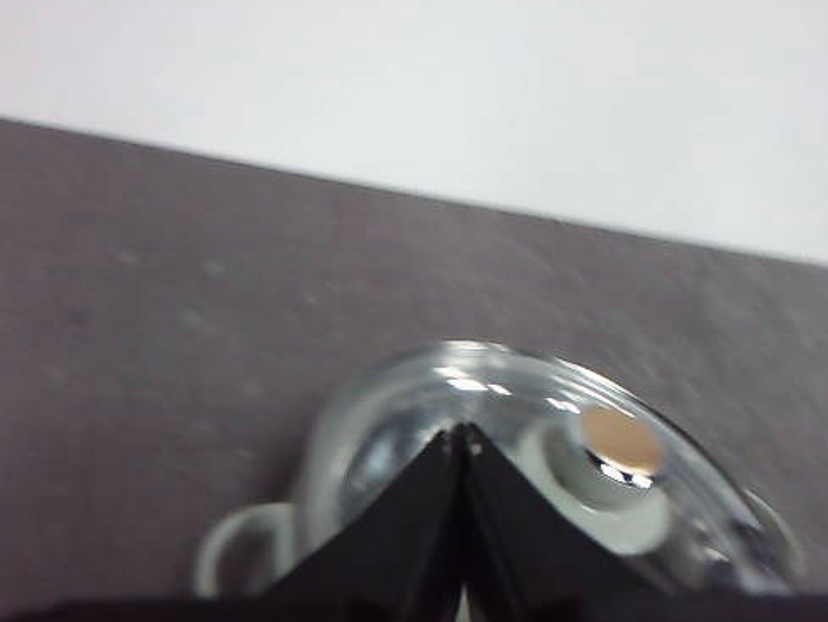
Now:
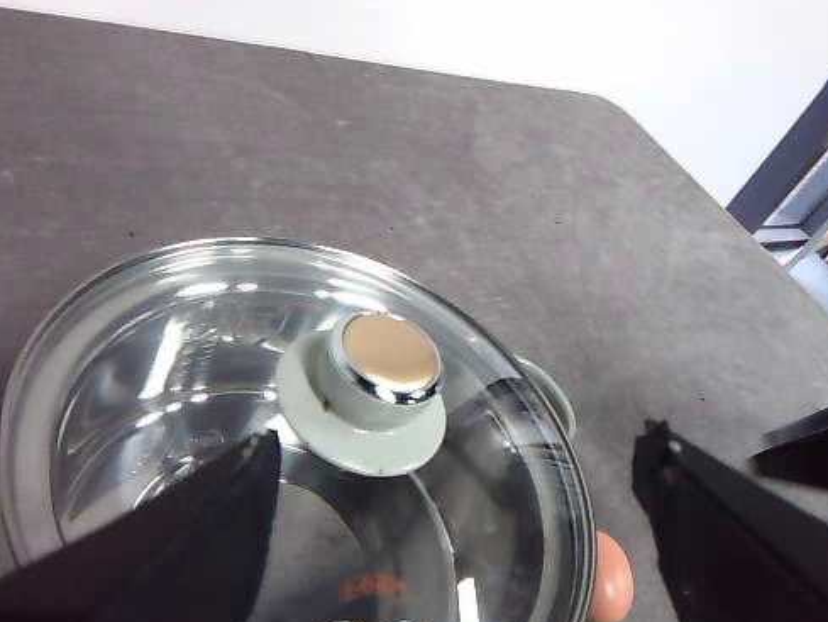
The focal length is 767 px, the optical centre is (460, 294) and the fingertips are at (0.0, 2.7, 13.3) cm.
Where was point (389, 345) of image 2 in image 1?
[620, 434]
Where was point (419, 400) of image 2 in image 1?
[643, 488]
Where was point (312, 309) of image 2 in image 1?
[547, 415]
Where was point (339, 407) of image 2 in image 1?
[571, 484]
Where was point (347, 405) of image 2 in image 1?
[579, 481]
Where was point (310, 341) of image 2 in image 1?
[551, 427]
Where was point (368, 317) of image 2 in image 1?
[603, 410]
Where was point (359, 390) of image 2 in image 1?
[591, 466]
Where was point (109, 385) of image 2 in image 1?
[387, 455]
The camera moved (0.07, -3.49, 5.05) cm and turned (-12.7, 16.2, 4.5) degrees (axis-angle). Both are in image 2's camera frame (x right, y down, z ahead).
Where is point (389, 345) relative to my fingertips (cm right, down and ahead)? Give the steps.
Same point in image 1: (620, 434)
Lens distortion: small
Without the rotation = (620, 434) rotated by (12.7, -16.2, -4.5) degrees = (403, 256)
Shift in y = 256 − 345 = -89 px
Pixels from centre = 256 − 294 = -38 px
Depth = (focal length × move down − pixels from centre × move ahead) / shift = (767 × (-3.49) − (-38) × 5.05) / (-89) = (-2676.83 − (-191.9)) / (-89) = -2484.93 / (-89) = 27.9 cm
Right of the camera = (x − centre x) × depth / focal length = (389 − 460) × 27.9 / 767 = -2.6 cm
Down from the camera = (y − centre y) × depth / focal length = (345 − 294) × 27.9 / 767 = 1.9 cm
Offset = (right, down, depth) − fingertips = (-2.6, 1.9, 27.9) − (0.0, 2.7, 13.3) = (-2.6, -0.8, 14.6) cm
Is that point where the fingertips would close? no
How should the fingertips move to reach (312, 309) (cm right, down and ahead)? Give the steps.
Same point in image 1: (547, 415)
Lens distortion: small
Without the rotation = (547, 415) rotated by (12.7, -16.2, -4.5) degrees = (331, 245)
Shift in y = 245 − 309 = -64 px
Pixels from centre = 245 − 294 = -49 px
Depth = (focal length × move down − pixels from centre × move ahead) / shift = (767 × (-3.49) − (-49) × 5.05) / (-64) = (-2676.83 − (-247.45)) / (-64) = -2429.38 / (-64) = 38.0 cm
Right of the camera = (x − centre x) × depth / focal length = (312 − 460) × 38.0 / 767 = -7.3 cm
Down from the camera = (y − centre y) × depth / focal length = (309 − 294) × 38.0 / 767 = 0.7 cm
Offset = (right, down, depth) − fingertips = (-7.3, 0.7, 38.0) − (0.0, 2.7, 13.3) = (-7.3, -2.0, 24.7) cm
Is that point where the fingertips would close? no
